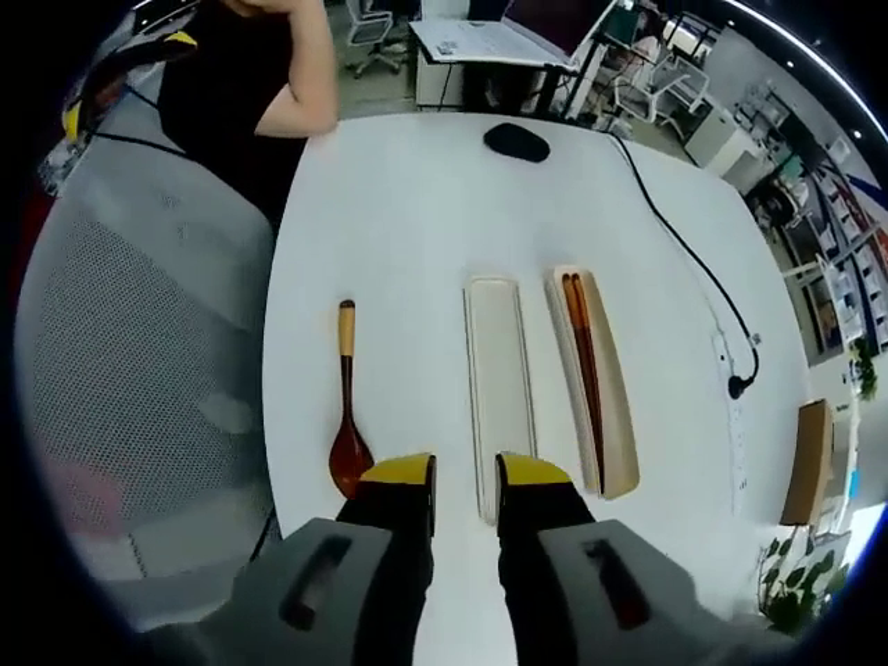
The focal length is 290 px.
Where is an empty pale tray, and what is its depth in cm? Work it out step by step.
Location: (500, 375)
Edge pixels: (471, 402), (530, 398)
Size in the image = sqrt((530 - 471)**2 + (402 - 398)**2) = 59 px
True size ~ 5.5 cm
Depth = focal length * true size / size in the image = 290 * 5.5 / 59 = 27.0 cm
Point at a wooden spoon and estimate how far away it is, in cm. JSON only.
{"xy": [347, 405], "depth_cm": 23.3}
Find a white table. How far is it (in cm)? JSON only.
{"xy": [403, 208], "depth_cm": 32.1}
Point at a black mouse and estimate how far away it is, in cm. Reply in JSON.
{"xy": [516, 140], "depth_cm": 37.0}
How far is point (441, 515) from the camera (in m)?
0.21
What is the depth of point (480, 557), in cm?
20.1
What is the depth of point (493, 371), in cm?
26.4
